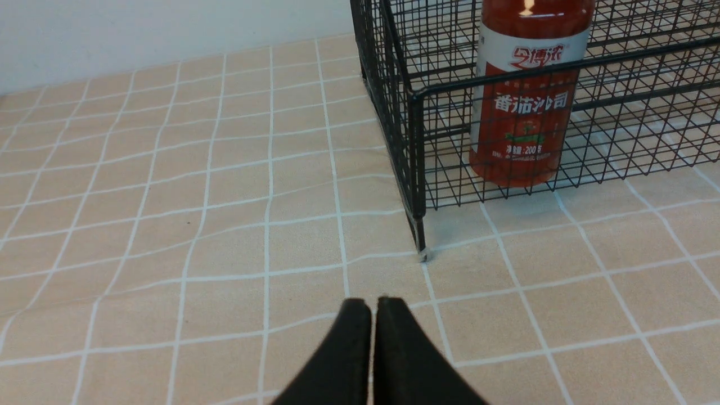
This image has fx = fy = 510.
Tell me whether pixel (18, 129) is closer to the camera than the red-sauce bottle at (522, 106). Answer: no
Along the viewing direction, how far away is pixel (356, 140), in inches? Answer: Roughly 16.6in.
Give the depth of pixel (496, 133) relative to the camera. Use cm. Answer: That's 29.4cm.
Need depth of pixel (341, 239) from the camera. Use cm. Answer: The depth is 33.8cm.
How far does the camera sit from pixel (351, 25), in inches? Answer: 22.3in.
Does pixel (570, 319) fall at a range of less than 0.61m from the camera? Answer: yes
